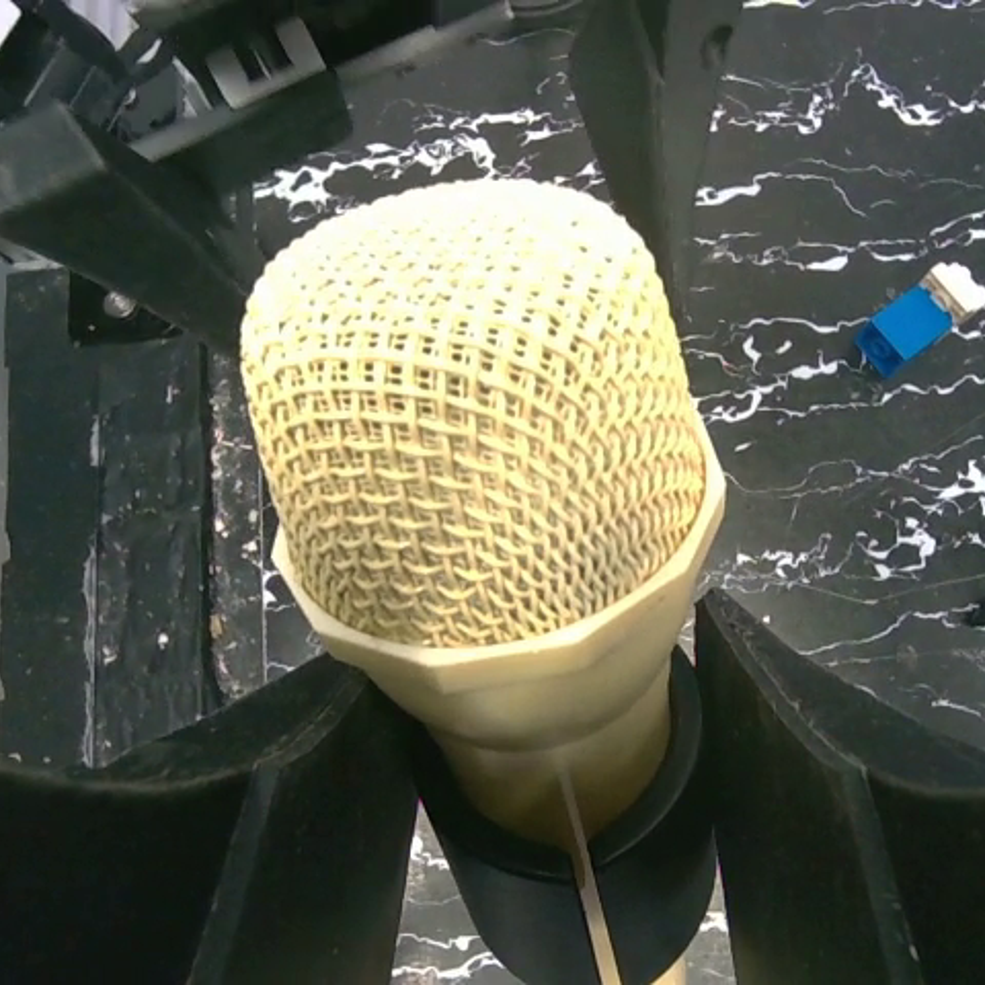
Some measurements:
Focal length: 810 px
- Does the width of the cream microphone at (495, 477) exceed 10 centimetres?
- no
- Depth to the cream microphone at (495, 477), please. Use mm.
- 88 millimetres.
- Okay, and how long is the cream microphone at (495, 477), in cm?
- It comes to about 9.4 centimetres.
